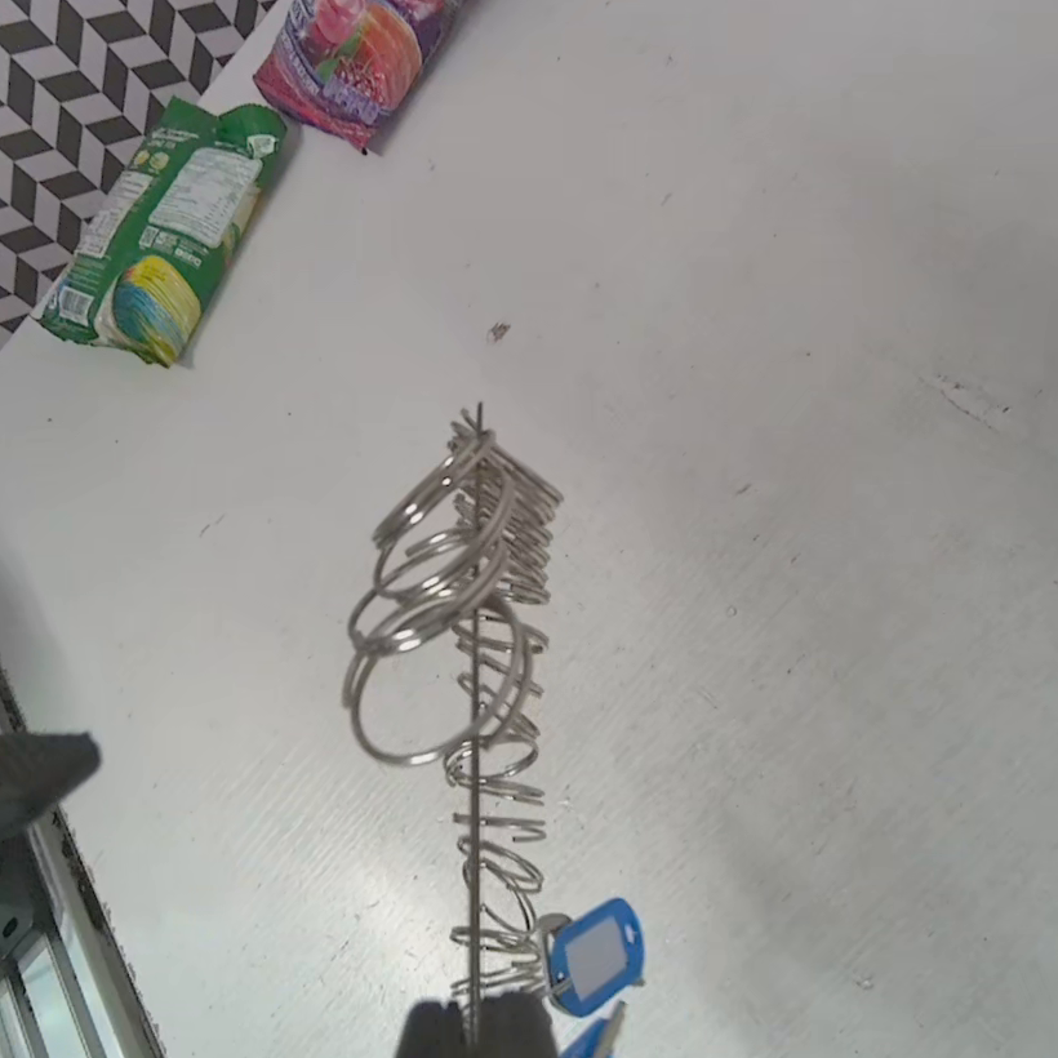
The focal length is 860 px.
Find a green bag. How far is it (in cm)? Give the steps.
Pixel: (170, 221)
Edge pixels: (100, 345), (244, 106)
Apparent size = √((244 − 100)² + (345 − 106)²) = 279 px
Actual size ≈ 16.3 cm
Depth = focal length × actual size / apparent size = 860 × 16.3 / 279 = 50.2 cm
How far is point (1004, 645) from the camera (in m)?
0.282
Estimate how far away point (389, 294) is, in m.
0.446
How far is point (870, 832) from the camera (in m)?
0.284
